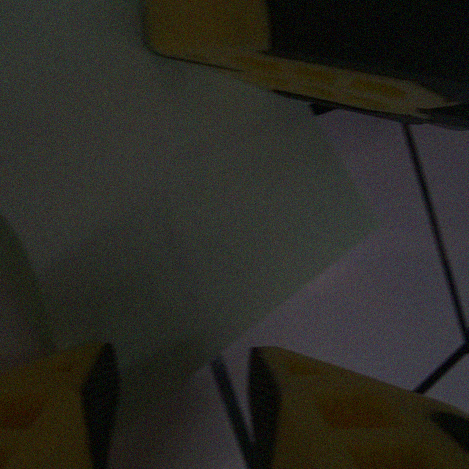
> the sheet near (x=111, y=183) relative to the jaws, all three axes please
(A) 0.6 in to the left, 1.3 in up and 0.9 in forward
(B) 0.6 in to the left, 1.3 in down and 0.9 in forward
(A) 0.6 in to the left, 1.3 in up and 0.9 in forward
